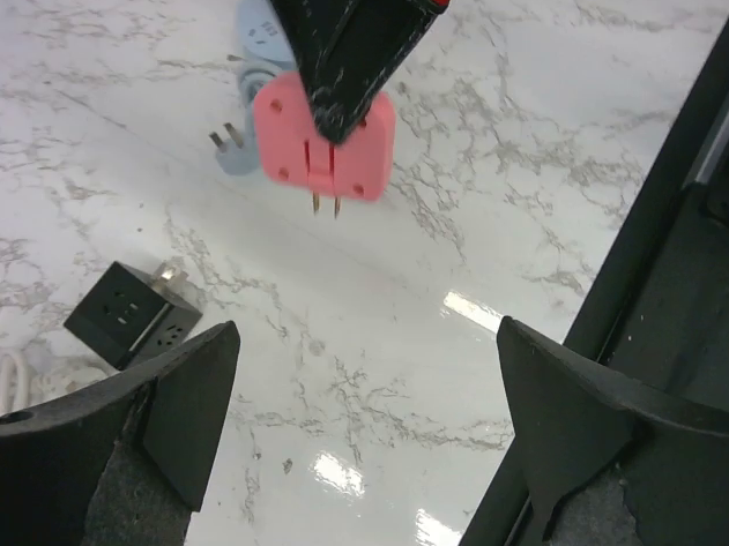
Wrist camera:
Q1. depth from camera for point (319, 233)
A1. 38.9 cm.

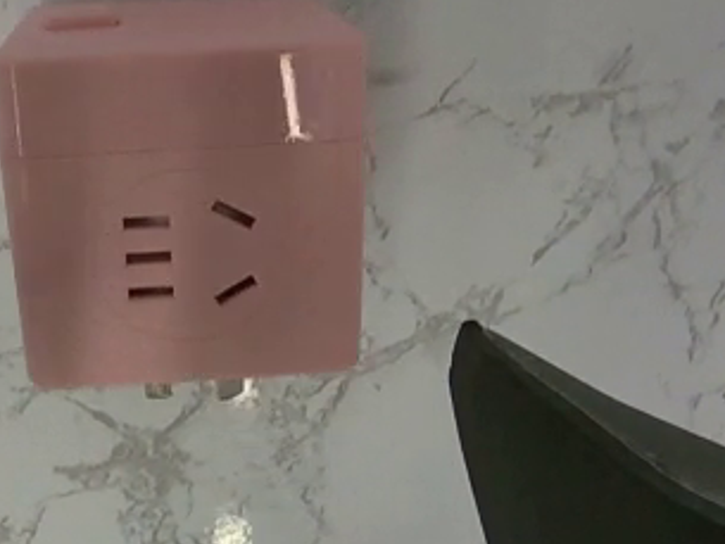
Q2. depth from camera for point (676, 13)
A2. 21.6 cm.

